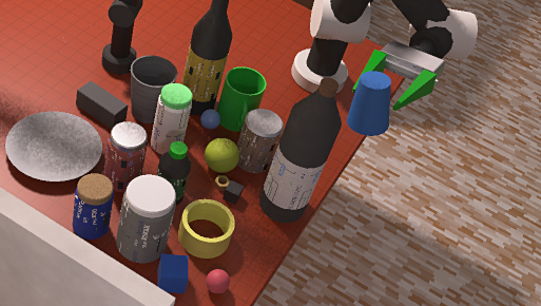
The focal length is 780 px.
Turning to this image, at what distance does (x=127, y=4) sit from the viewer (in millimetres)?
1473

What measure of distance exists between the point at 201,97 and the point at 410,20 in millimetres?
431

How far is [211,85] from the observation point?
151.4 cm

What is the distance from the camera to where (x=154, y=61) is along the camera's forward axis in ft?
4.91

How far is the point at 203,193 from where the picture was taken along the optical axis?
143.4cm

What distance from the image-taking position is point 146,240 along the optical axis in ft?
4.09

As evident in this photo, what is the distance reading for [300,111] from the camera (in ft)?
4.18

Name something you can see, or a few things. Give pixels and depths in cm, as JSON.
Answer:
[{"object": "jar", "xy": [124, 154], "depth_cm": 131.3}, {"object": "block", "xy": [101, 104], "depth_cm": 146.5}, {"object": "cup", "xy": [370, 104], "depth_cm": 131.8}]

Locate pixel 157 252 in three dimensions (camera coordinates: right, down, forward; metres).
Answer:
(-0.188, 0.166, 1.290)

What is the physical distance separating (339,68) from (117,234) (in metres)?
0.68

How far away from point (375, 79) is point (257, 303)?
0.94 m

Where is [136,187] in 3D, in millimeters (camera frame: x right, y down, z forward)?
(-213, 55, 1227)

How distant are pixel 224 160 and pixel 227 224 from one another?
0.438 feet

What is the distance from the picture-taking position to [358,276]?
2207 mm

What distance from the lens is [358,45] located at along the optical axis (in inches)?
72.97
